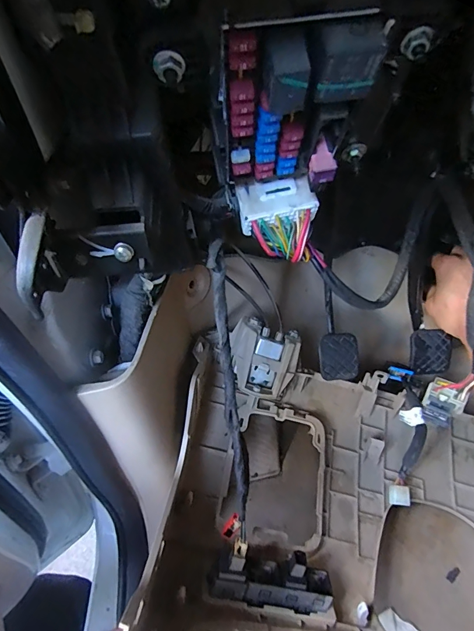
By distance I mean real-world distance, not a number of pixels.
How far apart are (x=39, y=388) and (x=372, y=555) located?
1.284 feet

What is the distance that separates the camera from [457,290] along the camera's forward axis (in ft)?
1.437

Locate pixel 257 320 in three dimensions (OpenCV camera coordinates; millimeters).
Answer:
(27, 8, 488)

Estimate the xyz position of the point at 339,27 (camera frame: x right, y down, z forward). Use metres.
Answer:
(0.040, -0.111, 0.154)

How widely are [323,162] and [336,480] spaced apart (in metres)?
0.379

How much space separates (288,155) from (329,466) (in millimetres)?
373

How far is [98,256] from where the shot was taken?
206mm

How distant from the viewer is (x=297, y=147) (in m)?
0.222

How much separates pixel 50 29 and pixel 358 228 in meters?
0.542

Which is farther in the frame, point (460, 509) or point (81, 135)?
point (460, 509)

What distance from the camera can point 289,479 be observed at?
54.6 cm

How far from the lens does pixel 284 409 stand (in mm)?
480

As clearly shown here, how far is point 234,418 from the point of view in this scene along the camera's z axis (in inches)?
12.66

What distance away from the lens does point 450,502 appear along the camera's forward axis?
466 mm

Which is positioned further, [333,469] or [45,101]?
[333,469]

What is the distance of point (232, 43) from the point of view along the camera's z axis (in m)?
0.155

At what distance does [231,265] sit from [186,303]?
0.324 feet

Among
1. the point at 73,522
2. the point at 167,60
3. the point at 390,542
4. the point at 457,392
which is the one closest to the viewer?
the point at 167,60

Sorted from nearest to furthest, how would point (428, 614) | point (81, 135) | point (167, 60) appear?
point (167, 60) → point (81, 135) → point (428, 614)

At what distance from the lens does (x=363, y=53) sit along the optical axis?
15.5 centimetres

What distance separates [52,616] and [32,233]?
60.3 centimetres

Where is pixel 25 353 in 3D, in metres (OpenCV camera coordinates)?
(-0.125, 0.023, 0.229)

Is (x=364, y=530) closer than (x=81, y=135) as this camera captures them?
No
